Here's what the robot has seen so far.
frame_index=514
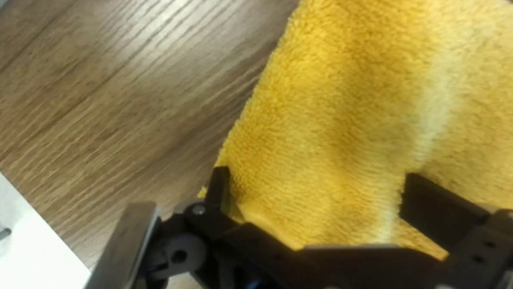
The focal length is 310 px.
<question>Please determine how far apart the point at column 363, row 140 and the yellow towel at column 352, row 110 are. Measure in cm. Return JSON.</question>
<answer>{"estimate_cm": 1.4}</answer>
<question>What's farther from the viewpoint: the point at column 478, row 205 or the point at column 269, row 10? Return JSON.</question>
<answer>{"estimate": "point at column 269, row 10"}</answer>
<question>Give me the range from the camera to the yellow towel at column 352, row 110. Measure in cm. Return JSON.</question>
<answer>{"estimate_cm": 14.2}</answer>
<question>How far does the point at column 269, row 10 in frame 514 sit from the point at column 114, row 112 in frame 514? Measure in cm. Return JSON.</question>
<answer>{"estimate_cm": 9.4}</answer>
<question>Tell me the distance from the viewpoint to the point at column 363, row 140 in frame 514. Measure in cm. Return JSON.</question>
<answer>{"estimate_cm": 14.3}</answer>
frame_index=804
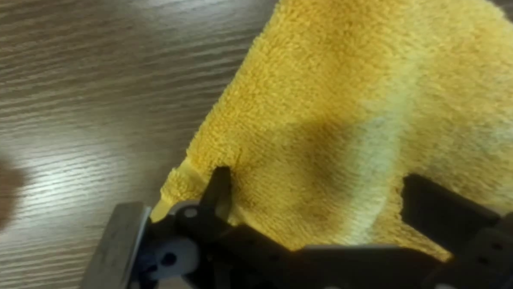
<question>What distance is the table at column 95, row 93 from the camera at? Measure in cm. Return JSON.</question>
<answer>{"estimate_cm": 16.4}</answer>
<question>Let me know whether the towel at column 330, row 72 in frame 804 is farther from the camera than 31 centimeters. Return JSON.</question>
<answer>{"estimate": false}</answer>
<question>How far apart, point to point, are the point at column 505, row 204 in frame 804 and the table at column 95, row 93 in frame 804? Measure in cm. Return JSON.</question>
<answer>{"estimate_cm": 20.4}</answer>
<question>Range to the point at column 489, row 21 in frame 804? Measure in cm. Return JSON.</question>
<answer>{"estimate_cm": 12.8}</answer>
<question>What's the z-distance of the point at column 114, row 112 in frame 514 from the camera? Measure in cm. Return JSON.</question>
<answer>{"estimate_cm": 16.5}</answer>
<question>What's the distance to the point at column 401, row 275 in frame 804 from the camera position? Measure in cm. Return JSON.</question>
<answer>{"estimate_cm": 8.4}</answer>
